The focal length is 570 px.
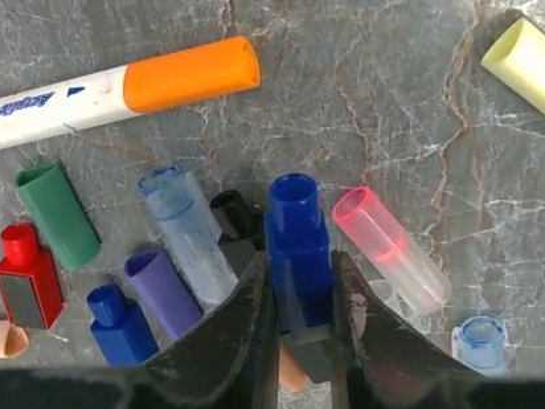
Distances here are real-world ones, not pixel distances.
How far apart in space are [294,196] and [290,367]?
0.09m

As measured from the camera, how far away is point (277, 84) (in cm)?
13.7

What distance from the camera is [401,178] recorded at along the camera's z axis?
14.5cm

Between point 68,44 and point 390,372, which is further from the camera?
point 68,44

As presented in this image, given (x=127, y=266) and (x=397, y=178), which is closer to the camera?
(x=397, y=178)

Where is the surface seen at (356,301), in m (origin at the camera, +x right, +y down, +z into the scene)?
(0.016, 0.018, 0.105)

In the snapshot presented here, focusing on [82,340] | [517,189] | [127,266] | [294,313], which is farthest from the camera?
[82,340]

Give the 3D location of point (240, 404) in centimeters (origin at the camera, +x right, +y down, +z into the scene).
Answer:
(-0.3, 2.1, 6.1)

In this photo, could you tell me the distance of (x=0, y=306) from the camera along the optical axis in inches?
7.96

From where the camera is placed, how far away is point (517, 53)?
11.4 cm

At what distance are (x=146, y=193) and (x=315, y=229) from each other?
62 millimetres

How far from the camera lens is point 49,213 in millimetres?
162

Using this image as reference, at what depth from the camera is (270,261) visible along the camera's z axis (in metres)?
0.11

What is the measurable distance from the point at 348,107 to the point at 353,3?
0.082 feet

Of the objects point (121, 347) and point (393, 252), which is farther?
point (121, 347)

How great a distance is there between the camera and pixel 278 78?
0.14m

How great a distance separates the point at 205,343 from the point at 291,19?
0.248 feet

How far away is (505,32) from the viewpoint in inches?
4.69

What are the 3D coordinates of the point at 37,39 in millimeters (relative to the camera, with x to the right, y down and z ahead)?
(-57, -41, 143)

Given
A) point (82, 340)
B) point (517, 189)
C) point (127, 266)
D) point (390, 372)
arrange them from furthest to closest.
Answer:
point (82, 340)
point (127, 266)
point (517, 189)
point (390, 372)

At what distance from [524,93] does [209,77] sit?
7.0 centimetres

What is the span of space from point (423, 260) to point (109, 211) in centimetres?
9.1

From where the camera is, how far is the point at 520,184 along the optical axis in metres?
0.14
